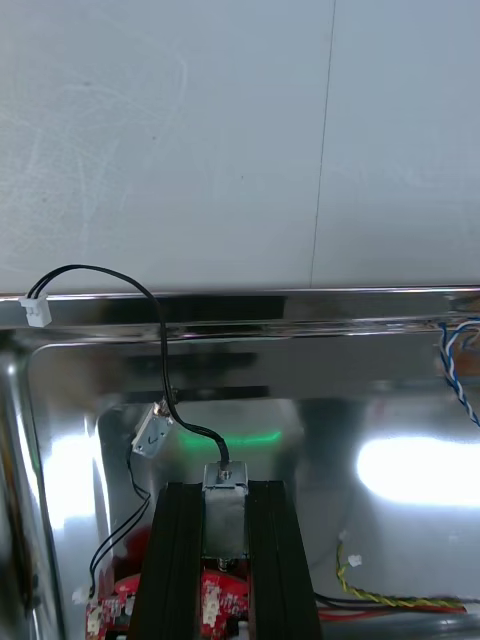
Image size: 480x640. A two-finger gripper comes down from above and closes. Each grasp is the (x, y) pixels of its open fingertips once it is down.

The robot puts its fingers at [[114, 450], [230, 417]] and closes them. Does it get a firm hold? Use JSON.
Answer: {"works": true}

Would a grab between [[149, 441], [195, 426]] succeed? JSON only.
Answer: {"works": false, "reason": "too_narrow"}

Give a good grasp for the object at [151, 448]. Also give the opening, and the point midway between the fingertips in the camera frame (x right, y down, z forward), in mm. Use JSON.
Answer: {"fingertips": [[137, 386], [194, 460]], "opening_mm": 46, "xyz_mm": [-29, 52, 179]}

